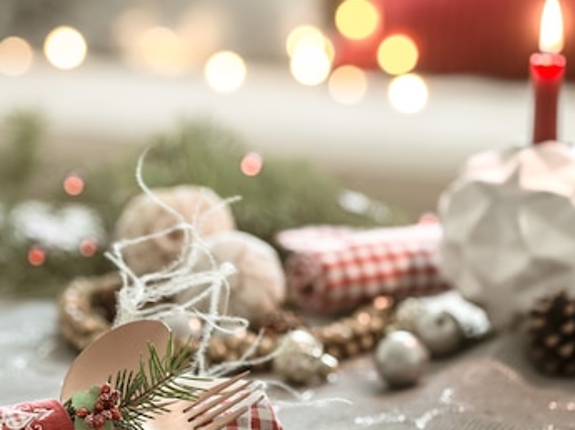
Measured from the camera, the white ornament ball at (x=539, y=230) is 1.26 m away.
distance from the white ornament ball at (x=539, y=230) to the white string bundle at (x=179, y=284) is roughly 0.28 m
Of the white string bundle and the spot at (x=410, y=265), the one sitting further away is the spot at (x=410, y=265).
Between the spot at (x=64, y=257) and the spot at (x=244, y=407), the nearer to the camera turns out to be the spot at (x=244, y=407).
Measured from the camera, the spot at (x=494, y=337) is 1.32 m away.
